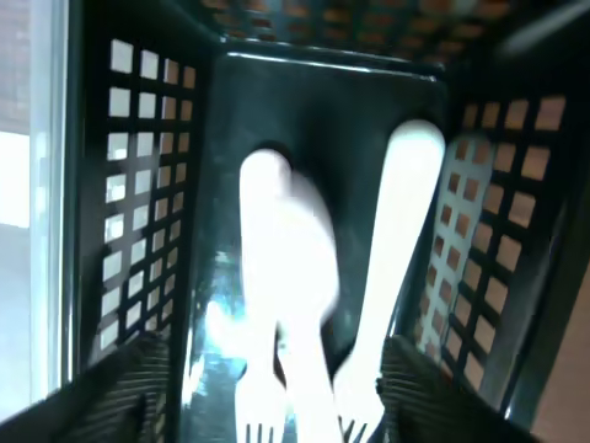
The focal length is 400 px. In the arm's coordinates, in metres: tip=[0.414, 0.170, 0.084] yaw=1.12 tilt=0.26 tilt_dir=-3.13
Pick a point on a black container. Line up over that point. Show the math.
Black container: pixel (300, 74)
Where the gripper would land: (288, 285)
Error right in the picture ≈ 0.001 m
Error up in the picture ≈ 0.080 m
Picture right, in the arm's axes = (cos(yaw), sin(yaw)) = (cos(1.12), sin(1.12)) = (0.436, 0.900)
Picture up, in the arm's axes = (-sin(yaw), cos(yaw)) = (-0.900, 0.436)
Move = error right · picture right + error up · picture up = 0.001 · (0.436, 0.900) + 0.080 · (-0.900, 0.436) = (-0.072, 0.036) m
New position = tip + move = (0.414, 0.170) + (-0.072, 0.036) = (0.342, 0.206) m
Distance to move = √((-0.072)² + 0.036²) = 0.080 m
Already lined up (within 0.02 m)? 0.080 ≥ 0.02, so no
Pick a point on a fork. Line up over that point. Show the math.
Fork: pixel (414, 151)
Where the gripper would land: (288, 285)
Error right in the picture ≈ 0.046 m
Error up in the picture ≈ 0.049 m
Picture right, in the arm's axes = (cos(yaw), sin(yaw)) = (cos(1.12), sin(1.12)) = (0.436, 0.900)
Picture up, in the arm's axes = (-sin(yaw), cos(yaw)) = (-0.900, 0.436)
Move = error right · picture right + error up · picture up = 0.046 · (0.436, 0.900) + 0.049 · (-0.900, 0.436) = (-0.024, 0.063) m
New position = tip + move = (0.414, 0.170) + (-0.024, 0.063) = (0.390, 0.233) m
Distance to move = √((-0.024)² + 0.063²) = 0.067 m
Already lined up (within 0.02 m)? 0.067 ≥ 0.02, so no
